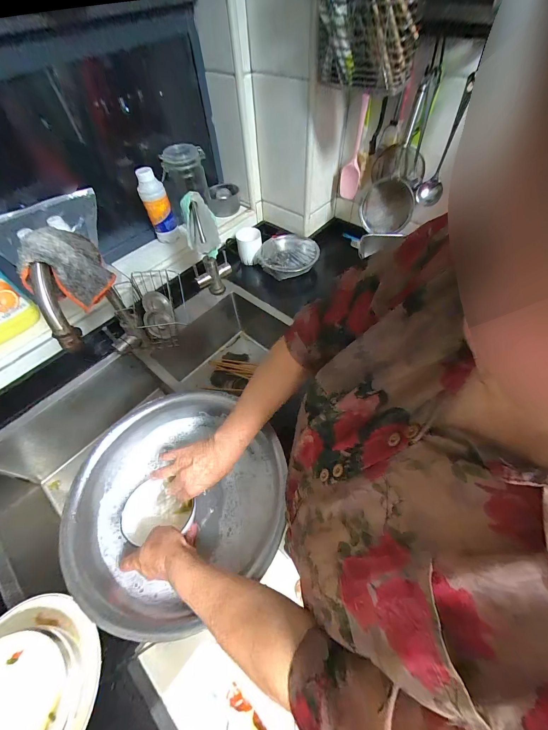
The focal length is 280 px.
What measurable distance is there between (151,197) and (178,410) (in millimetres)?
580

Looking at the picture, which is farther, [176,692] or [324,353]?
[176,692]

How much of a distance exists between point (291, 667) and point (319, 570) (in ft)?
0.255

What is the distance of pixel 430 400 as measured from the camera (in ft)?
0.675

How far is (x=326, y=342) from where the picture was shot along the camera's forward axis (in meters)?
0.359

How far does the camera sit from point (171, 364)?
95.2 centimetres

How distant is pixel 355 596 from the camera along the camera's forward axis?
0.639 ft

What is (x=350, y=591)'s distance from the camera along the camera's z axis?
0.660ft

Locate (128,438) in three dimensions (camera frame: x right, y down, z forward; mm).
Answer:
(-272, 138, 516)

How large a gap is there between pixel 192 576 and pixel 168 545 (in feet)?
0.233

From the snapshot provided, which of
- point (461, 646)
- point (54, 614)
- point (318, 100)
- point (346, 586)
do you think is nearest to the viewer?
point (461, 646)

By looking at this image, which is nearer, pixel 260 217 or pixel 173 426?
pixel 173 426

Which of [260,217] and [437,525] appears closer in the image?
[437,525]

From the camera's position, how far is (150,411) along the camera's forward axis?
0.521m

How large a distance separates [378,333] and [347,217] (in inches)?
33.41

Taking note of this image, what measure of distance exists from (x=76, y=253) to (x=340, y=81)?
0.620 meters

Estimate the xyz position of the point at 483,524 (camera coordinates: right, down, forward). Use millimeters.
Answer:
(121, 92, 159)

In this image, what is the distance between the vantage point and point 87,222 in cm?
64.0

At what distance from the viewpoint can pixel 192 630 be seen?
0.348m

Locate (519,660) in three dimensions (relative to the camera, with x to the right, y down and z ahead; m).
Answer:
(0.116, 0.140, 0.130)

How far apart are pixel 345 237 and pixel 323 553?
3.194ft

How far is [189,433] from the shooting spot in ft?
1.783

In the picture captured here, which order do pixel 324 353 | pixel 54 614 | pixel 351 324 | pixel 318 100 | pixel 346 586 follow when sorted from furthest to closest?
1. pixel 318 100
2. pixel 54 614
3. pixel 324 353
4. pixel 351 324
5. pixel 346 586
